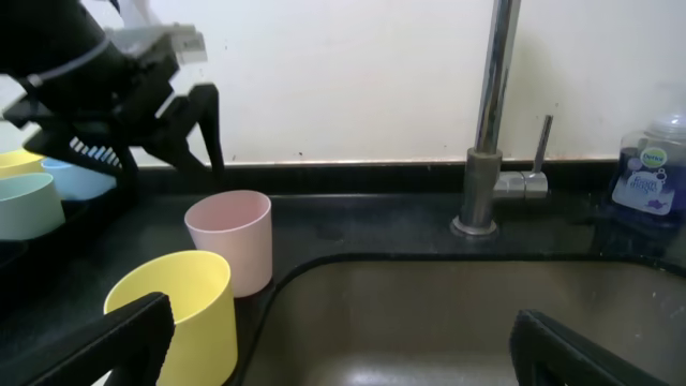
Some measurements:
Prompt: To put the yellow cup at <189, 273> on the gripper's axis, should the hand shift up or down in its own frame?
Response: down

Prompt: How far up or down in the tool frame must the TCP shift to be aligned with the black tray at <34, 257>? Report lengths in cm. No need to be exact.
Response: 15 centimeters down

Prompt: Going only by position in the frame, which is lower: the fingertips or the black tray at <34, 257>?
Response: the fingertips

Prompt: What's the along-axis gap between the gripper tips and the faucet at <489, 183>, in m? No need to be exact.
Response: 0.29 meters

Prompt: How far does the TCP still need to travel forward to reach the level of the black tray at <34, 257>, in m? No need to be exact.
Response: 0.21 meters

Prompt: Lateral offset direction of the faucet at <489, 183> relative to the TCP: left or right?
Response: right

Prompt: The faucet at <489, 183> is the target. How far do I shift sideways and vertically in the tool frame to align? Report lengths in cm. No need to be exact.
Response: 16 centimeters right; 10 centimeters down

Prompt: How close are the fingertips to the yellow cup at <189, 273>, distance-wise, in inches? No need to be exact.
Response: 8 inches

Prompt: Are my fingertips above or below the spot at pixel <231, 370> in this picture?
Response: above

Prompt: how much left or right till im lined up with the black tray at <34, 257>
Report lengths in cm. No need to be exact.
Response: 32 centimeters left

